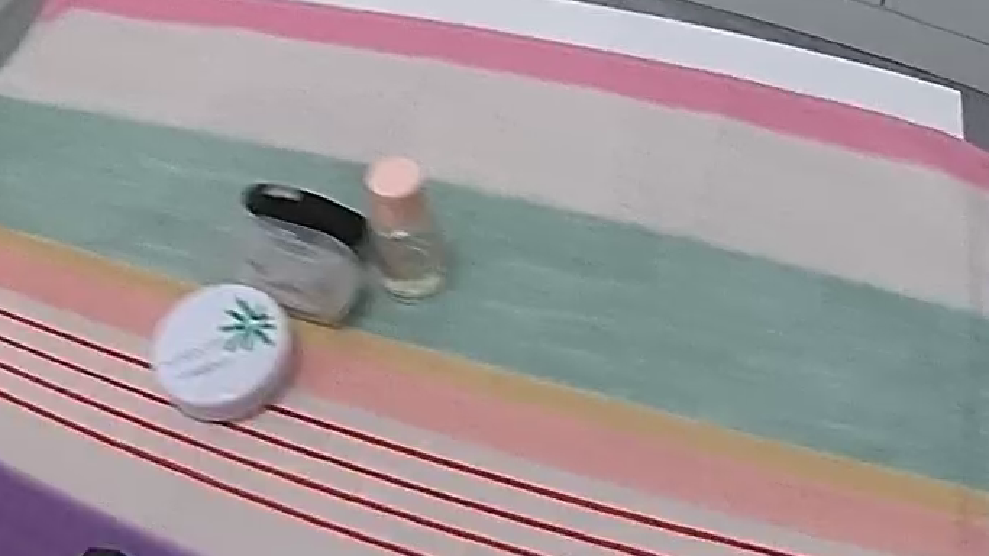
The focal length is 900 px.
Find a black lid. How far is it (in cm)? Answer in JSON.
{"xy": [307, 213], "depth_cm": 33.8}
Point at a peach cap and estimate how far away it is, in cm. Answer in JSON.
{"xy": [407, 232], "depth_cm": 32.9}
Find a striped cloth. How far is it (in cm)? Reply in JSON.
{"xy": [588, 555], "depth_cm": 29.6}
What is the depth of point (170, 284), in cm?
36.8
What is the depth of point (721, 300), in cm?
35.7
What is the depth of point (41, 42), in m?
0.482
